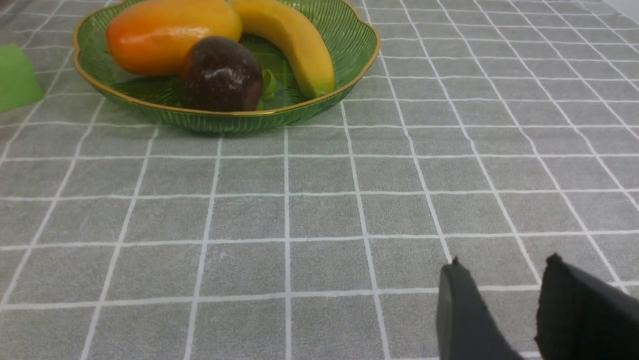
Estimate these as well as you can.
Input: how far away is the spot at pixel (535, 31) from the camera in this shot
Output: 51.2 centimetres
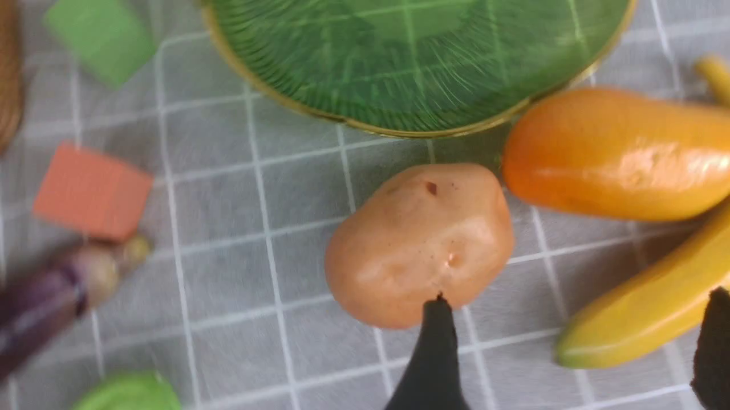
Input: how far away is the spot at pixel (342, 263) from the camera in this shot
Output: 22.8 centimetres
